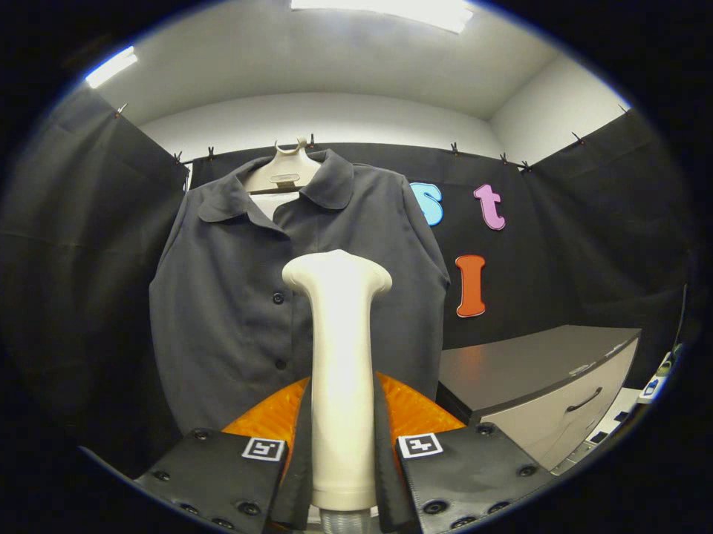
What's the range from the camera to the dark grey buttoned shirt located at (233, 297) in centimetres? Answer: 31.6 cm.
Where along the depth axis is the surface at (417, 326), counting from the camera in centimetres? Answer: 30.9 cm.
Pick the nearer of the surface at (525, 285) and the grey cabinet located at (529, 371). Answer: The grey cabinet located at (529, 371).
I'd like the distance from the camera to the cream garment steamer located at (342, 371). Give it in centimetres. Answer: 10.9 cm.
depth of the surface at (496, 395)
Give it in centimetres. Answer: 25.6 cm.
